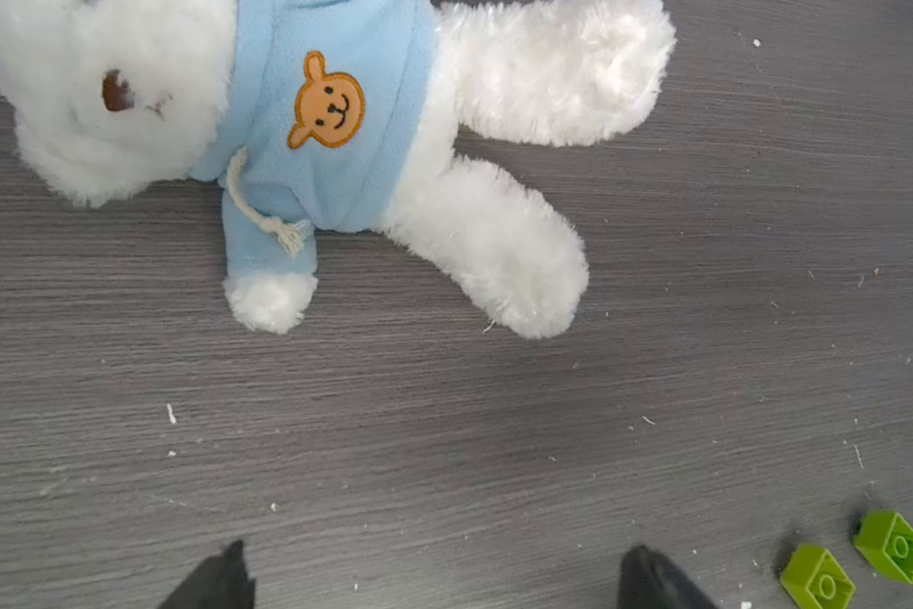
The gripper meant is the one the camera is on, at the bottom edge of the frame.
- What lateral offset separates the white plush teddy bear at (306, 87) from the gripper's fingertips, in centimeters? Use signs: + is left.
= 5.1
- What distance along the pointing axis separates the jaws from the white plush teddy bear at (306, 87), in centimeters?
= 18.3
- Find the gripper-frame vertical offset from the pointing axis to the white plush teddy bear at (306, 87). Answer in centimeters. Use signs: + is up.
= 5.4
